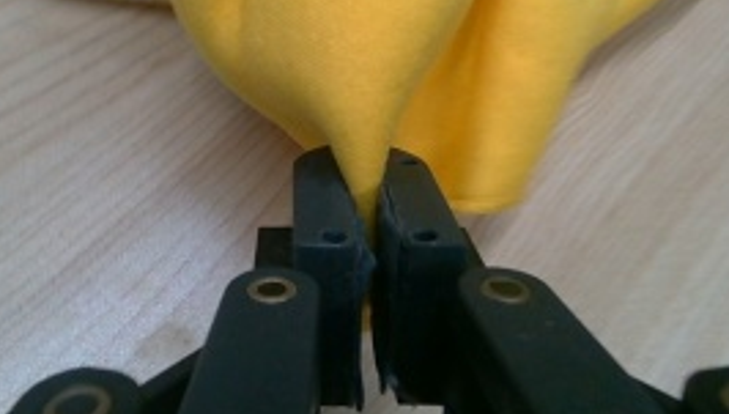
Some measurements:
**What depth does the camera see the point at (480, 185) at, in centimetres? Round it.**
11 cm.

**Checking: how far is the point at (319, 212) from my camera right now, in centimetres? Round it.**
Depth: 8 cm.

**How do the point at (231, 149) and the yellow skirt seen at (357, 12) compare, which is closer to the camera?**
Looks like the yellow skirt seen at (357, 12).

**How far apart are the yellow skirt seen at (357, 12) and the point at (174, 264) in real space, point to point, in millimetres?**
Just about 64 mm.

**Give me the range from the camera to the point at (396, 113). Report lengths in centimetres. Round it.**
About 9 cm.

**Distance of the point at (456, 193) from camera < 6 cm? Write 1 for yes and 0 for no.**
0

